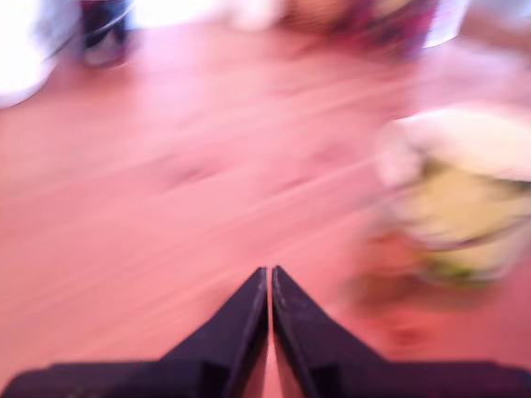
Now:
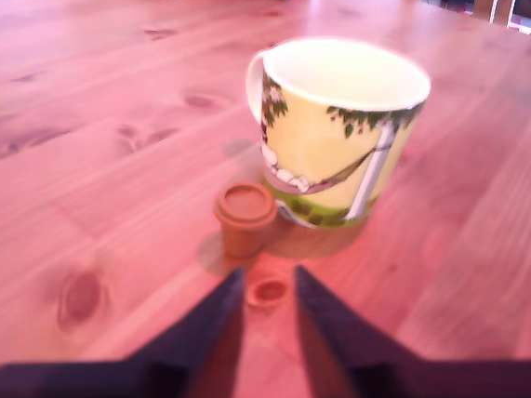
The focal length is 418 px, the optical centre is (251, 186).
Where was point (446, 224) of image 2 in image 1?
out of view
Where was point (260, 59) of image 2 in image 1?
[399, 124]
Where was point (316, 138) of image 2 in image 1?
[461, 200]
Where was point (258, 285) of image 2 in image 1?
[391, 331]
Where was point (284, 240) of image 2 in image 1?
[414, 292]
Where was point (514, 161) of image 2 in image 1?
out of view
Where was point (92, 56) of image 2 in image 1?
[231, 109]
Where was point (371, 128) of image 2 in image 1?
[518, 197]
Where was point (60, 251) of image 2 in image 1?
[219, 274]
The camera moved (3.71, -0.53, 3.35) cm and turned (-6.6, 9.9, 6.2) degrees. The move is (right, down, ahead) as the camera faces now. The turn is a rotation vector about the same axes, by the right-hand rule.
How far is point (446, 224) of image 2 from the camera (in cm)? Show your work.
In image 1: out of view, so can't triangulate
Depth by eye ≈ 24.7 cm
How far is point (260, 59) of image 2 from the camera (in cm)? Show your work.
In image 1: (399, 124)
Lens distortion: small
With the camera's turn undone = (399, 124) rotated by (6.6, -9.9, -6.2) degrees = (315, 66)
Disparity in x = 315 - 260 = 55 px
Pixels from centre = 315 - 251 = 64 px
Depth = (focal length × move right - pixels from centre × move ahead) / disparity = (418 × 3.71 - 64 × 3.35) / 55 = (1550.78 - 214.4) / 55 = 1336.38 / 55 = 24.3 cm
